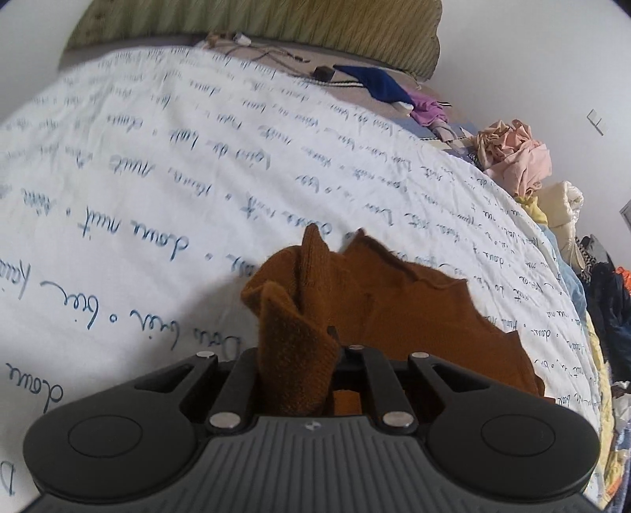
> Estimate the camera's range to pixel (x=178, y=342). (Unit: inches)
That's 7.1 inches.
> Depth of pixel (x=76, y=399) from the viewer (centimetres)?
12.4 centimetres from the camera.
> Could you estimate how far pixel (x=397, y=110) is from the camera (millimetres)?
854 millimetres.
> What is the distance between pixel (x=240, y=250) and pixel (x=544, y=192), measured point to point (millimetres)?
My estimate is 1002 millimetres.
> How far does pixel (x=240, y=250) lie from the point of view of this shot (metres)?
0.238 metres, roughly.
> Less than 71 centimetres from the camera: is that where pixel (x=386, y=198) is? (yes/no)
Yes
